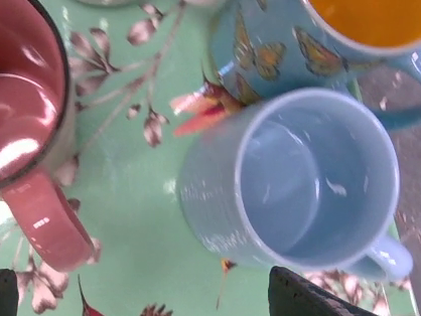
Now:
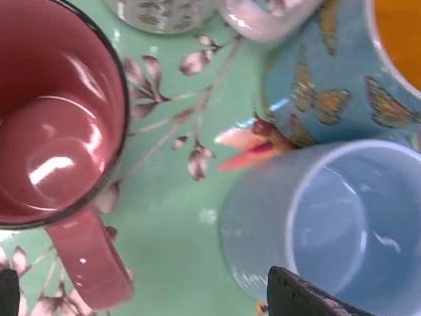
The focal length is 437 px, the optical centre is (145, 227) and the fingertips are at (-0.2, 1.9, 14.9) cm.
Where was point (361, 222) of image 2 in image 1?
[313, 172]
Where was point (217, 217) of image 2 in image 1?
[176, 181]
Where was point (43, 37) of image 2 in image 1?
out of view
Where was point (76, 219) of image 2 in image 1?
[28, 182]
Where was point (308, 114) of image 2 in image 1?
[251, 71]
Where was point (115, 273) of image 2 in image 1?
[73, 235]
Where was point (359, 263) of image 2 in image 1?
[315, 211]
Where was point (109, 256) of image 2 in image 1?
[65, 219]
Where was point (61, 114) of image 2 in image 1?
[15, 91]
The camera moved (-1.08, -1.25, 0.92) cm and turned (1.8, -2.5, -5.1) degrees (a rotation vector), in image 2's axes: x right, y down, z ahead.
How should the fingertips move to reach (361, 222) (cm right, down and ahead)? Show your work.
Match in image 1: (313, 172)
Lens distortion: small
Without the rotation = (313, 172) rotated by (-1.8, 2.5, 5.1) degrees = (338, 201)
Disparity in x = 338 - 361 = -23 px
Pixels from centre = 338 - 145 = 193 px
Depth = (focal length * move right - pixels from centre * move ahead) / disparity = (437 * (-1.08) - 193 * 0.92) / (-23) = (-471.96 - 177.56) / (-23) = -649.52 / (-23) = 28.2 cm
Right of the camera = (x - centre x) * depth / focal length = (361 - 145) * 28.2 / 437 = 13.9 cm
Down from the camera = (y - centre y) * depth / focal length = (222 - 227) * 28.2 / 437 = -0.3 cm
From the fingertips = (right, down, depth) - fingertips = (13.9, -0.3, 28.2) - (-0.2, 1.9, 14.9) = (14.1, -2.2, 13.3) cm
Would the fingertips close on that exact spot? no
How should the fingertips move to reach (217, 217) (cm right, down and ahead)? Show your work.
Match in image 1: (176, 181)
Lens distortion: small
Without the rotation = (176, 181) rotated by (-1.8, 2.5, 5.1) degrees = (198, 198)
Disparity in x = 198 - 217 = -19 px
Pixels from centre = 198 - 145 = 53 px
Depth = (focal length * move right - pixels from centre * move ahead) / disparity = (437 * (-1.08) - 53 * 0.92) / (-19) = (-471.96 - 48.76) / (-19) = -520.72 / (-19) = 27.4 cm
Right of the camera = (x - centre x) * depth / focal length = (217 - 145) * 27.4 / 437 = 4.5 cm
Down from the camera = (y - centre y) * depth / focal length = (217 - 227) * 27.4 / 437 = -0.6 cm
From the fingertips = (right, down, depth) - fingertips = (4.5, -0.6, 27.4) - (-0.2, 1.9, 14.9) = (4.7, -2.5, 12.5) cm
Would the fingertips close on that exact spot? no
